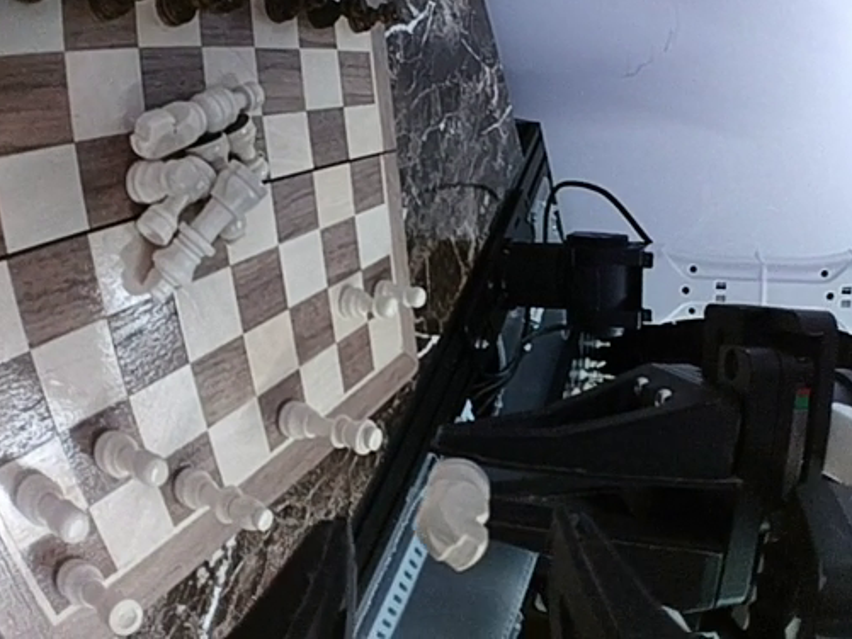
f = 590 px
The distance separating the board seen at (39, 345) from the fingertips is 13.8 cm.
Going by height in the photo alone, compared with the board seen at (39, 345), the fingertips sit lower.
